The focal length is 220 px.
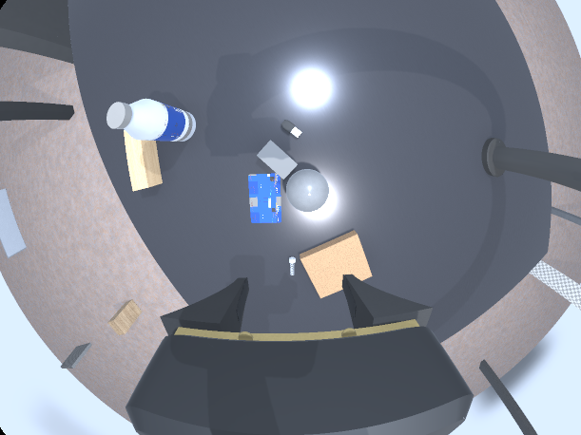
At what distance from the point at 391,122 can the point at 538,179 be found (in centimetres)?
57.0

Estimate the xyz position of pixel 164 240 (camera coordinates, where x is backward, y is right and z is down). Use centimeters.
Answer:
(-40.3, -25.5, 4.7)

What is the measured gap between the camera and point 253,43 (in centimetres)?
30.3

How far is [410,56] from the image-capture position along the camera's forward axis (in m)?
0.305

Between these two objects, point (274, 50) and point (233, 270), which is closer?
point (274, 50)

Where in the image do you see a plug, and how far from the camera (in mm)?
[291, 128], 337 mm

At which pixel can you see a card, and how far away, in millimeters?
(264,198), 381 millimeters

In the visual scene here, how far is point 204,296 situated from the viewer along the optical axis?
1.445 ft

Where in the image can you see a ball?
[307, 190]

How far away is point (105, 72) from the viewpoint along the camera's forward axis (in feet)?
0.968

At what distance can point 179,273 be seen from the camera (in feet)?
1.391

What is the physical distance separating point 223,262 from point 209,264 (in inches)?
1.22

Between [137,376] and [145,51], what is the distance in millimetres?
2610

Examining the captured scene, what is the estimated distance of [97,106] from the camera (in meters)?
0.317

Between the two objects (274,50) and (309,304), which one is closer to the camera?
(274,50)

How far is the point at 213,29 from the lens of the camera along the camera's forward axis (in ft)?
0.953

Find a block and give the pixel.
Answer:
(277, 160)

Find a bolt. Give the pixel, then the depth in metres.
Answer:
[292, 265], 0.409 metres

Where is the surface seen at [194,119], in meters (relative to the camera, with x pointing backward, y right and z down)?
(-0.338, -0.166, -0.169)

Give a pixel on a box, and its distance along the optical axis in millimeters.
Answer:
(336, 263), 395 millimeters

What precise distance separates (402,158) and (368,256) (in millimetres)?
200

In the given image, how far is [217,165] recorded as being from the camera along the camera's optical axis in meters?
0.365
